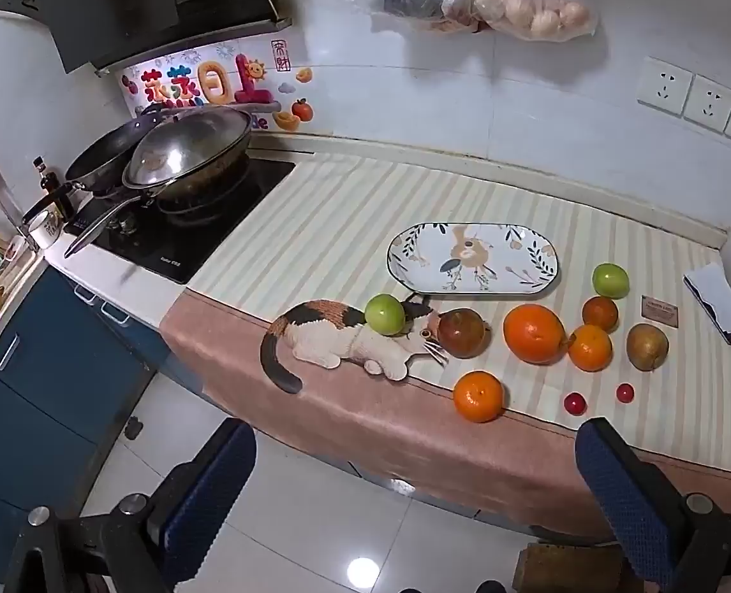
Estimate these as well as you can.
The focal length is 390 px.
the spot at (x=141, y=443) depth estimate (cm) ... 132
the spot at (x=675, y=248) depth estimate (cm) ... 59
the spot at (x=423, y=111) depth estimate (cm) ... 73
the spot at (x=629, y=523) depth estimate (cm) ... 7
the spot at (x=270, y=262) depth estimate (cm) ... 70
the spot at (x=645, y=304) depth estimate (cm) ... 52
